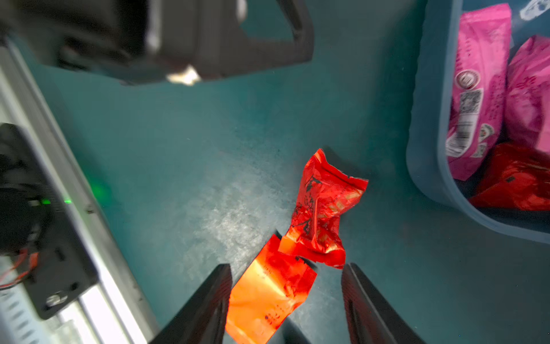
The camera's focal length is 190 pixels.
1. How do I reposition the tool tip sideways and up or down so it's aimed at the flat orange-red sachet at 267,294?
1.3 cm left; 8.4 cm down.
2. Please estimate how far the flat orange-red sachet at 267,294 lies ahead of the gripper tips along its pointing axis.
4.7 cm.
